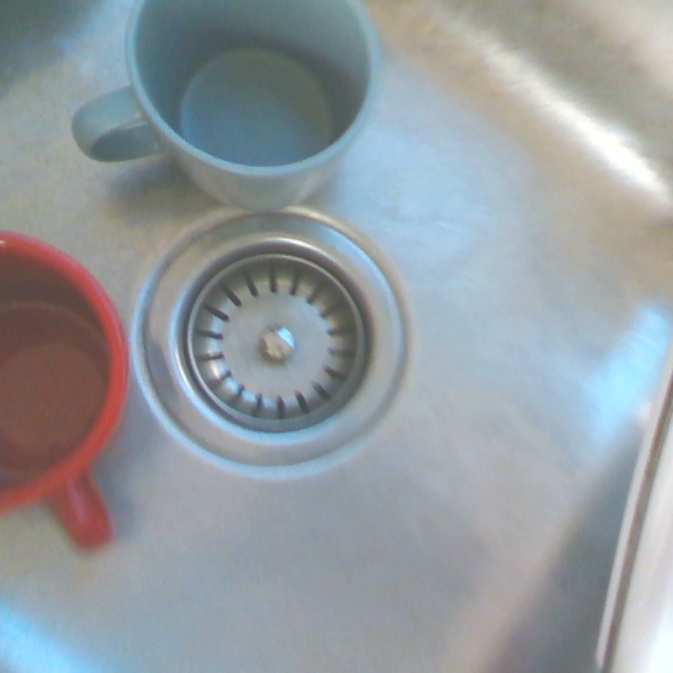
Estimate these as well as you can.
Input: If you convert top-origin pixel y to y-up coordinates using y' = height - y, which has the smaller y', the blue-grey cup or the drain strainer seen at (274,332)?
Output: The drain strainer.
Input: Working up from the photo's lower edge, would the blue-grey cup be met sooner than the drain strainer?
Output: No.
